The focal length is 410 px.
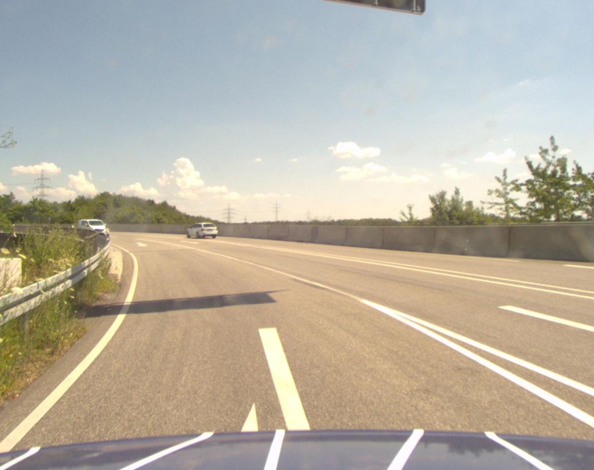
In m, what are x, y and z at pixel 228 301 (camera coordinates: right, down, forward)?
(-1.48, 1.42, 8.76)

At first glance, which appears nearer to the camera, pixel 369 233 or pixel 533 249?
pixel 533 249

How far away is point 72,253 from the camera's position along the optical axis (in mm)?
10655

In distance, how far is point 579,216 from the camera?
18648mm

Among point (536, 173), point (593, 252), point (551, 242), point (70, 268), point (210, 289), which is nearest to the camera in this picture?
point (70, 268)

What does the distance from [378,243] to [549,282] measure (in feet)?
38.7

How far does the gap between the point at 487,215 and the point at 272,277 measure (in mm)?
17100

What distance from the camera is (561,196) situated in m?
18.5

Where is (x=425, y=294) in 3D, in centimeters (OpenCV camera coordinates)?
(275, 128, 895)

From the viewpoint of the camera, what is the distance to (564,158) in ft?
60.5

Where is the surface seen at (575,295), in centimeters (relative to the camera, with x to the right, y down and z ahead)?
(553, 120, 840)

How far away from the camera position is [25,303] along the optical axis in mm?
4988

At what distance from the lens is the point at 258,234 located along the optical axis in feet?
119

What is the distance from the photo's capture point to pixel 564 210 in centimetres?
1860

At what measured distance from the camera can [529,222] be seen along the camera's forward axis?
66.4ft

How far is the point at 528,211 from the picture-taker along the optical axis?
20545 millimetres

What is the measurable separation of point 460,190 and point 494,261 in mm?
10364

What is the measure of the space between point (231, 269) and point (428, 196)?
1492 centimetres

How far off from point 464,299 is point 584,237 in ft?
25.1

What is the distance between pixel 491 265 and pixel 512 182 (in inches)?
337

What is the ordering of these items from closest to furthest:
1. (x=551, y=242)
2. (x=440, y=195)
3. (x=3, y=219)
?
1. (x=551, y=242)
2. (x=3, y=219)
3. (x=440, y=195)

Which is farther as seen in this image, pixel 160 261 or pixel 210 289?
pixel 160 261

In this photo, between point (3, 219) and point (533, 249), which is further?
point (3, 219)
